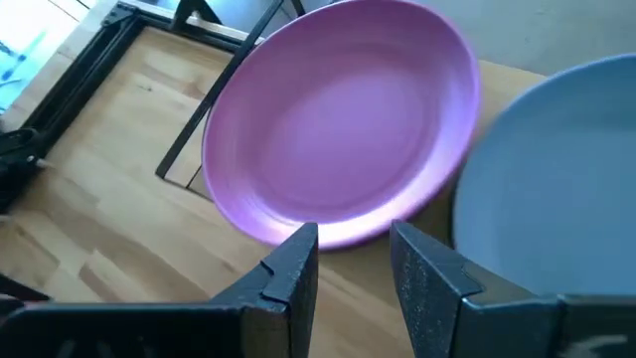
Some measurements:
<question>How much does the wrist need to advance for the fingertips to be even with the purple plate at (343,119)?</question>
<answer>Roughly 138 mm</answer>
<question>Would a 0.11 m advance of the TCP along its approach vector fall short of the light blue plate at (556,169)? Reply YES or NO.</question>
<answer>NO</answer>
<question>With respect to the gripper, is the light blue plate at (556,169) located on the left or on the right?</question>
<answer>Right</answer>
